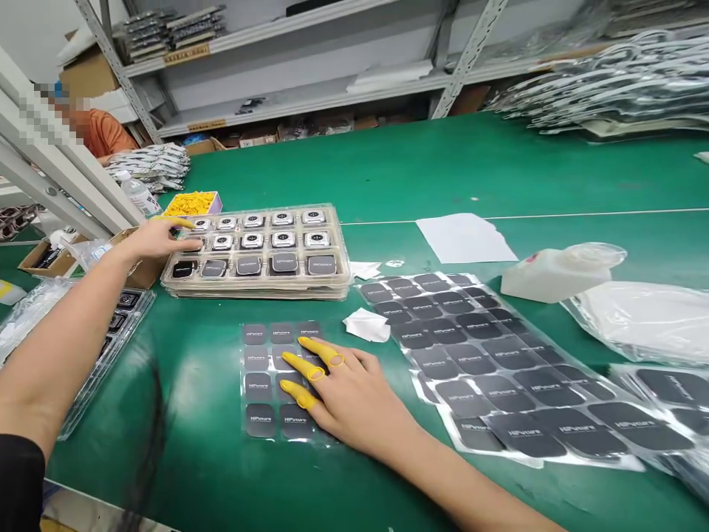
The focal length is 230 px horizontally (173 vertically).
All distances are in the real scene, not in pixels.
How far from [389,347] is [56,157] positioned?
0.679m

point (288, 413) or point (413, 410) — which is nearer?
point (288, 413)

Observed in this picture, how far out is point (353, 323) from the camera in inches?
15.20

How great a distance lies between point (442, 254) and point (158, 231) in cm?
47.9

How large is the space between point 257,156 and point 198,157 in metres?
0.402

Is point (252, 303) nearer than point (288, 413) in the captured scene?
No

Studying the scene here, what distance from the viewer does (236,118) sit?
1.425 m

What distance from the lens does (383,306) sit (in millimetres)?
432

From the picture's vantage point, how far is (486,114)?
99.4 centimetres

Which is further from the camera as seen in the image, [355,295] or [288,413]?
[355,295]

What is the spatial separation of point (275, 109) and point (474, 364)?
6.181 ft

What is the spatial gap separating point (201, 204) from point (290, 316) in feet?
1.271

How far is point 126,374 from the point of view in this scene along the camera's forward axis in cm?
25.7

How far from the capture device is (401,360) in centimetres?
37.9

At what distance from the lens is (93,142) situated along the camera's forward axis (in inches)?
25.37

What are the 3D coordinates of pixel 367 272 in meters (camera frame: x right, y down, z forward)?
(0.019, 0.015, 0.474)

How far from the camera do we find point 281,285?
357 millimetres

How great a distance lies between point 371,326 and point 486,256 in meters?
0.257

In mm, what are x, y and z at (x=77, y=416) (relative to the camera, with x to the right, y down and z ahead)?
(-347, 283, 186)

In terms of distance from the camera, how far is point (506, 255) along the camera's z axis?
543mm

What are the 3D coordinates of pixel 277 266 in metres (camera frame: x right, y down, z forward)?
(-0.107, -0.001, 0.364)
